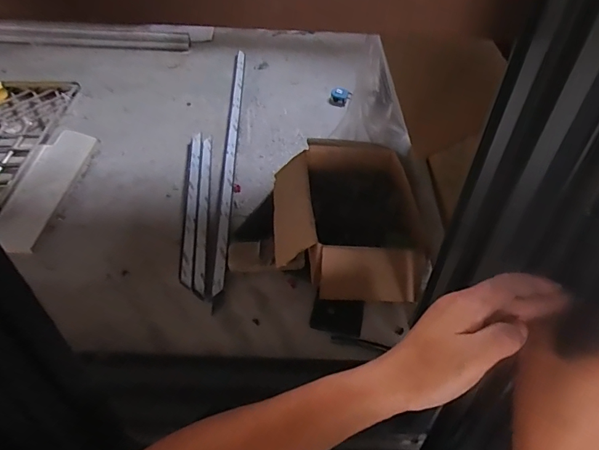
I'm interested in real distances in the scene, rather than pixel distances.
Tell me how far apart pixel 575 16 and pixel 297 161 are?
32.53 inches

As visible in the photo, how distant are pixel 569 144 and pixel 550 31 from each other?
10.2cm

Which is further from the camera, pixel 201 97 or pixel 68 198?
pixel 201 97

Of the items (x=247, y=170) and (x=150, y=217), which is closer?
(x=150, y=217)

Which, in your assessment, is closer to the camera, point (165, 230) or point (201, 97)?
point (165, 230)

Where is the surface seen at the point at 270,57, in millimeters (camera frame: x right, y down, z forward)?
(-125, -728, 1767)

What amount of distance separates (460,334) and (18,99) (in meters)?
1.794

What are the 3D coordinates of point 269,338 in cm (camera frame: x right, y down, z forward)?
(-7.2, 27.4, 97.7)

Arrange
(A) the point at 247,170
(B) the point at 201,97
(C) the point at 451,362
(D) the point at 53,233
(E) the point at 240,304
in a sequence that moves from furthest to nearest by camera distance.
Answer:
(B) the point at 201,97 → (A) the point at 247,170 → (D) the point at 53,233 → (E) the point at 240,304 → (C) the point at 451,362

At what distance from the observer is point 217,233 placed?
1.129m

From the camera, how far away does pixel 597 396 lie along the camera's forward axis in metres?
0.263

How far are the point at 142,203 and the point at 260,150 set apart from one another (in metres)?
0.416

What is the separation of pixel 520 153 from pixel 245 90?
1378mm

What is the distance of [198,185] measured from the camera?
4.133 feet

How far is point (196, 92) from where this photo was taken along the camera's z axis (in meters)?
1.573

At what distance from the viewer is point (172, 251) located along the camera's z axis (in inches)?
43.10

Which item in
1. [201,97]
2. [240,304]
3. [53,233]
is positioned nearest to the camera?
[240,304]

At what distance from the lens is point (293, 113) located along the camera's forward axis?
4.992 feet

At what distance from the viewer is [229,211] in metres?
1.207

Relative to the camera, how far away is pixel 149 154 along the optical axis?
1.418m

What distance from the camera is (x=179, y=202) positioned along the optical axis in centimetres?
122.4

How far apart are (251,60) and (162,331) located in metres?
1.258

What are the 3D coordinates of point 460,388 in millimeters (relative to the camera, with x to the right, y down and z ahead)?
(106, 108, 263)
